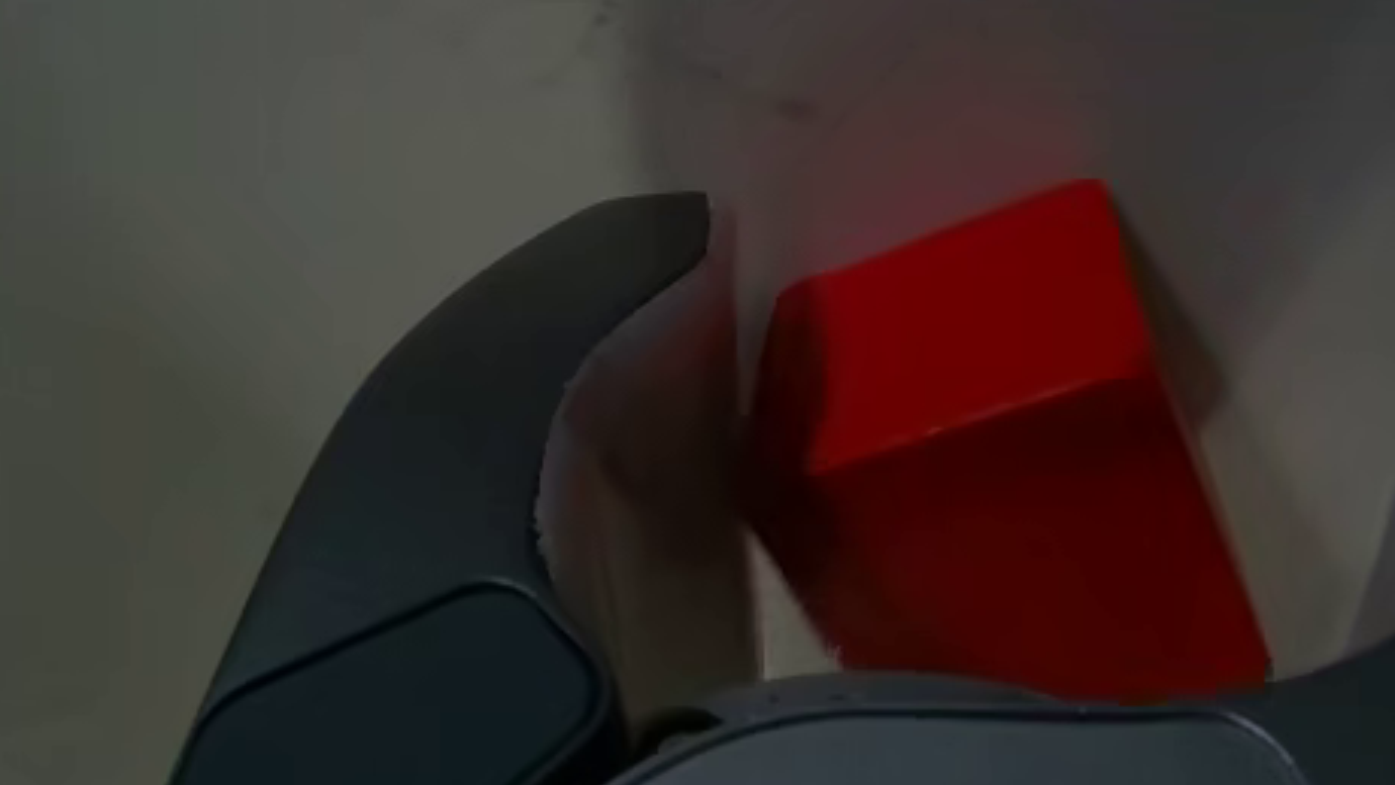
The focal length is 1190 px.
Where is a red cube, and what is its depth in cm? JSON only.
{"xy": [978, 477], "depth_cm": 11.2}
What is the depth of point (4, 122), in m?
0.15
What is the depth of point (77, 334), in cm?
16.7
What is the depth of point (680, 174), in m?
0.14
